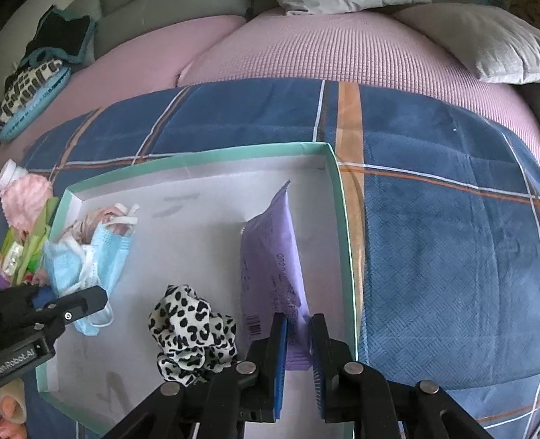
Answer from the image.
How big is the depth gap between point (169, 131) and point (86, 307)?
~13.4 cm

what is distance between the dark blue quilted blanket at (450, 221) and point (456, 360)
~10.9 cm

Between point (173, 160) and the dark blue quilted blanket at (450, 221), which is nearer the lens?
The dark blue quilted blanket at (450, 221)

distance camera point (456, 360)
~11.3 cm

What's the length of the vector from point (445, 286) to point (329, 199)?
~11.0 cm

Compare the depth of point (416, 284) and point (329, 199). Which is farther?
Point (329, 199)

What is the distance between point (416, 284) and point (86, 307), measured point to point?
~23.3 cm

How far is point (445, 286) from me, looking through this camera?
~13.9 cm

